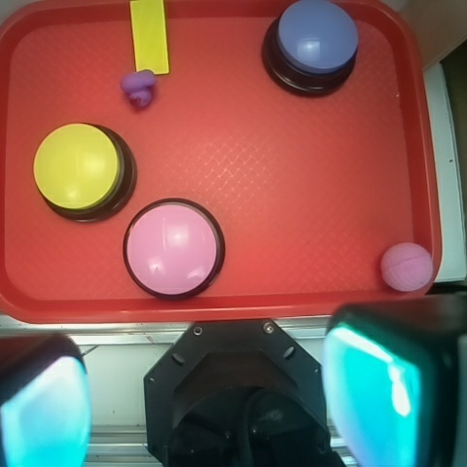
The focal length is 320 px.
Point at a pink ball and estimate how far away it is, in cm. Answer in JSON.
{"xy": [407, 267], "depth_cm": 27.0}
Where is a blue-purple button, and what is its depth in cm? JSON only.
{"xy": [313, 40], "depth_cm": 28.1}
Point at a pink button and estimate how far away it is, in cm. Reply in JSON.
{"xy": [174, 249], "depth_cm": 26.4}
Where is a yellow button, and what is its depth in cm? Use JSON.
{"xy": [79, 167], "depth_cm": 27.5}
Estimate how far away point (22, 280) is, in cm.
30.6
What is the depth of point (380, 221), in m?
0.308
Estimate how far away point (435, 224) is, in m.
0.290
